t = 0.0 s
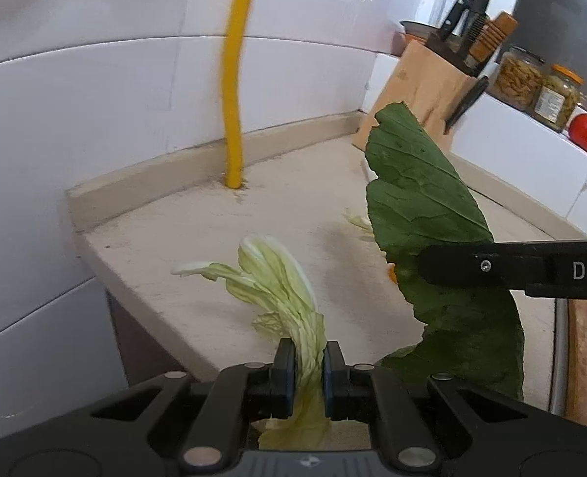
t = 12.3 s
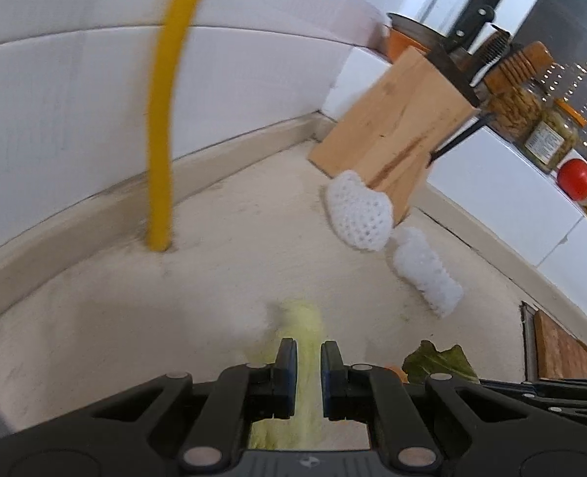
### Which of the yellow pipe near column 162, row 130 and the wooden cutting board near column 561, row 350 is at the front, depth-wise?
the yellow pipe

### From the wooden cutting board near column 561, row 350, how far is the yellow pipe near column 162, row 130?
55.1 centimeters

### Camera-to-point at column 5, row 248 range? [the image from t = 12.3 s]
18.1 centimeters

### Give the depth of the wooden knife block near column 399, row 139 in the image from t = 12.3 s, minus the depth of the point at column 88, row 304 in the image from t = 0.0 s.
6.5 centimeters

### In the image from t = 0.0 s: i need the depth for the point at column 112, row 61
26.0 centimeters

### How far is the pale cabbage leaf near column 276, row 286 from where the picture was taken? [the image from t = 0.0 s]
16.7 centimeters

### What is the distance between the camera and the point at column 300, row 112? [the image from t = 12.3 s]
52.3 centimeters

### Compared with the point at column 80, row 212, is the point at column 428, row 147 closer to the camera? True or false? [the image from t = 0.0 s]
true

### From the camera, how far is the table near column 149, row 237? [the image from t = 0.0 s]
32.0 centimeters

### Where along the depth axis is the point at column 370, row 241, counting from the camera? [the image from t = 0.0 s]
39.0 centimeters

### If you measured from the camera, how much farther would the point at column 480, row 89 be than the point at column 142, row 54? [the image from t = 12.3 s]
14.8 centimeters

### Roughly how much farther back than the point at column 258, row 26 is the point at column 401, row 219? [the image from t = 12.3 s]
19.6 centimeters

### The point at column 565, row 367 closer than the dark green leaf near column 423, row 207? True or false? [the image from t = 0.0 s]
false

